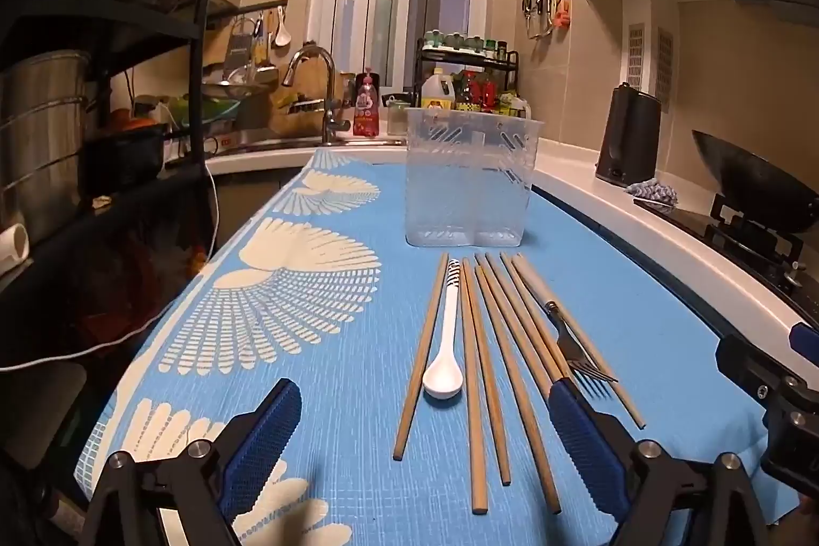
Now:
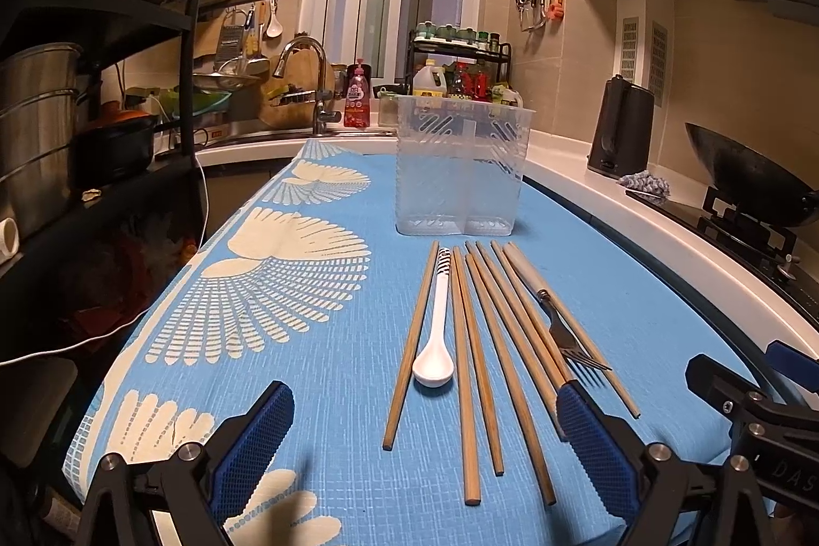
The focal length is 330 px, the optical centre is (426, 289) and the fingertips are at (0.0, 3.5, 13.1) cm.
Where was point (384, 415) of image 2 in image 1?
[395, 426]
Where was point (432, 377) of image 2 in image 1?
[442, 389]
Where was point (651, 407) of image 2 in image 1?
[656, 418]
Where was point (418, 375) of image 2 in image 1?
[428, 387]
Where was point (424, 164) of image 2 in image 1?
[433, 174]
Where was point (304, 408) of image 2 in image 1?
[316, 419]
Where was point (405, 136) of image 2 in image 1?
[415, 146]
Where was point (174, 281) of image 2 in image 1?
[185, 291]
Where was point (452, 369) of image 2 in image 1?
[462, 381]
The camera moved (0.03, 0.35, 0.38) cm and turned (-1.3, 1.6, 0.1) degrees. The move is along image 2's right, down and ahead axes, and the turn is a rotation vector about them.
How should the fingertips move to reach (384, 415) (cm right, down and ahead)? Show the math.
Same point in image 1: (395, 426)
Lens distortion: small
Without the rotation = (395, 426) rotated by (1.3, -1.6, -0.1) degrees = (386, 418)
Shift in y = 418 - 415 = 3 px, too small to triangulate
Depth: about 15.8 cm
Right of the camera: about -2.1 cm
Down from the camera: about 6.4 cm
From the fingertips = (right, down, depth) - fingertips = (-2.1, 6.4, 15.8) - (0.0, 3.5, 13.1) = (-2.1, 2.9, 2.7) cm
Between the fingers? no
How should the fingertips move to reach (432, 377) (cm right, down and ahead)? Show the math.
Same point in image 1: (442, 389)
Lens distortion: small
Without the rotation = (442, 389) rotated by (1.3, -1.6, -0.1) degrees = (433, 381)
Shift in y = 381 - 377 = 4 px, too small to triangulate
Depth: about 16.7 cm
Right of the camera = (x - centre x) * depth / focal length = (432 - 426) * 16.7 / 330 = 0.3 cm
Down from the camera = (y - centre y) * depth / focal length = (377 - 289) * 16.7 / 330 = 4.5 cm
From the fingertips = (right, down, depth) - fingertips = (0.3, 4.5, 16.7) - (0.0, 3.5, 13.1) = (0.3, 1.0, 3.6) cm
Between the fingers? no
